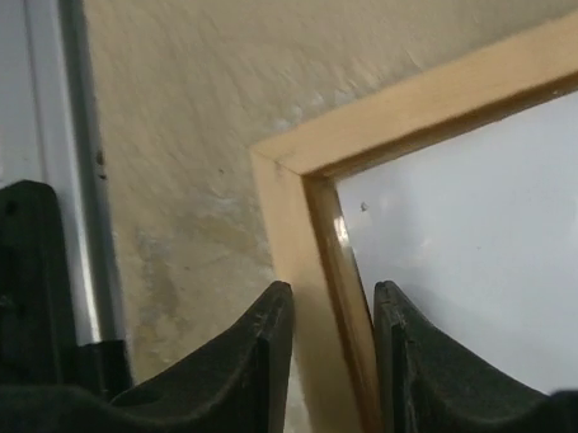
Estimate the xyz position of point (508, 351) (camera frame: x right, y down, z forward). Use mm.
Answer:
(59, 36, 143)

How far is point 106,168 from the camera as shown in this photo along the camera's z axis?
0.22m

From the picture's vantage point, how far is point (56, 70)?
23.7 centimetres

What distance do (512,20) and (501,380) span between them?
0.381 ft

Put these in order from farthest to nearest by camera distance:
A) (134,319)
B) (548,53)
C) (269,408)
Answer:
1. (134,319)
2. (548,53)
3. (269,408)

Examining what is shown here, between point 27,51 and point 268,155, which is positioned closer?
point 268,155

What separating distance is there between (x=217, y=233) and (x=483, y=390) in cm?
13.2

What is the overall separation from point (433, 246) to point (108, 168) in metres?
0.13

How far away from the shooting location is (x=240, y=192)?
0.19 m

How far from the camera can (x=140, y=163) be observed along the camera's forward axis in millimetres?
214

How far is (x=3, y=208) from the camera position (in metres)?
0.23

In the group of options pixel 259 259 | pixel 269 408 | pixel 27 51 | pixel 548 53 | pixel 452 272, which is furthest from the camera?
pixel 27 51

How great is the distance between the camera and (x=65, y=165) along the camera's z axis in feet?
0.75

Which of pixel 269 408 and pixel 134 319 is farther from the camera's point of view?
pixel 134 319

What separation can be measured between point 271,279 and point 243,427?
0.11 metres

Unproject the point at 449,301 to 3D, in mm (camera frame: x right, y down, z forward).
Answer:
(45, 24, 152)

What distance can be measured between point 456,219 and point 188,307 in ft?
0.32

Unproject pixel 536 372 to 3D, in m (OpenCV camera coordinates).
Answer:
(0.065, 0.041, 0.139)

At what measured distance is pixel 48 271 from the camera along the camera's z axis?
21.3 centimetres

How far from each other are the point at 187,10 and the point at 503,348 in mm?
163

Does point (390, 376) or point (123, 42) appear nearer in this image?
point (390, 376)

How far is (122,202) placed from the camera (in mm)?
216

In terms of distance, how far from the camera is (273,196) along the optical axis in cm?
16.1
